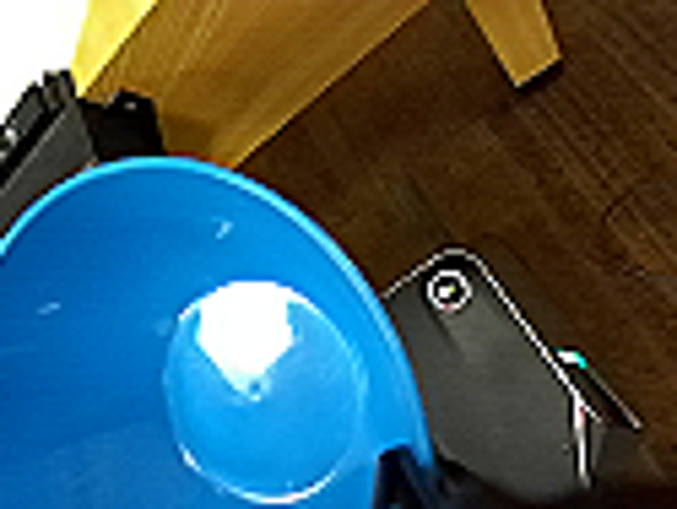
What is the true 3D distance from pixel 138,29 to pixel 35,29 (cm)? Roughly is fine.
roughly 10 cm
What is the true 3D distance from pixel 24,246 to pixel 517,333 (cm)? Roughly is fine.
roughly 56 cm
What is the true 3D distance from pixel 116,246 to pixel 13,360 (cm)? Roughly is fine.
roughly 5 cm
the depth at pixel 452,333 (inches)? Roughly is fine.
I'd say 26 in.
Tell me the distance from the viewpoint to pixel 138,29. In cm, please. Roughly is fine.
The depth is 24 cm.
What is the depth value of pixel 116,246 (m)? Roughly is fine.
Maybe 0.17 m.
